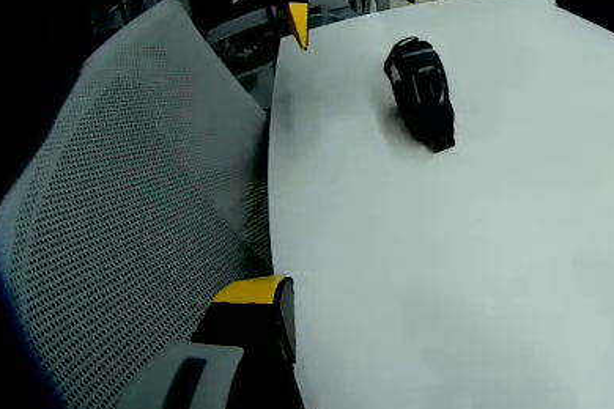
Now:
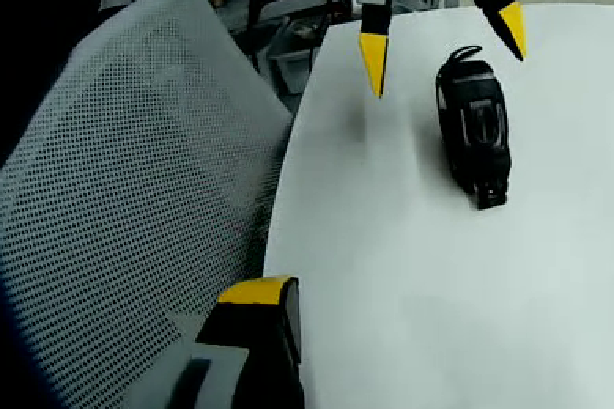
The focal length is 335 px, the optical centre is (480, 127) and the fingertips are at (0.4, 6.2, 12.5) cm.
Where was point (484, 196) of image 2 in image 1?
[437, 140]
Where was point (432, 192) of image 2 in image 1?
[393, 149]
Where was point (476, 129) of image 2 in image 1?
[424, 88]
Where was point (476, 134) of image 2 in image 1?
[425, 91]
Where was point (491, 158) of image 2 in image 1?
[438, 110]
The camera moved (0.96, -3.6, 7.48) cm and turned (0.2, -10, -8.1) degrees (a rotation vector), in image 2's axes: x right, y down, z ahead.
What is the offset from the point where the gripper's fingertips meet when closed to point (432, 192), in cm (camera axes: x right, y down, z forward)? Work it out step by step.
In image 1: (393, 149)
Lens distortion: small
Corrected for the turn = (393, 149) rotated by (-0.2, 10, 8.1) degrees = (451, 141)
Shift in y = 141 - 192 = -51 px
Pixels from centre = 141 - 127 = 14 px
Depth = (focal length * move down - pixels from centre * move ahead) / shift = (335 * (-3.6) - 14 * 7.48) / (-51) = (-1206 - 104.72) / (-51) = -1310.72 / (-51) = 25.7 cm
Right of the camera ~ -3.9 cm
Down from the camera ~ 5.2 cm
From the fingertips = (right, down, depth) - fingertips = (-3.9, 5.2, 25.7) - (0.4, 6.2, 12.5) = (-4.3, -1.0, 13.2) cm
Between the fingers? no
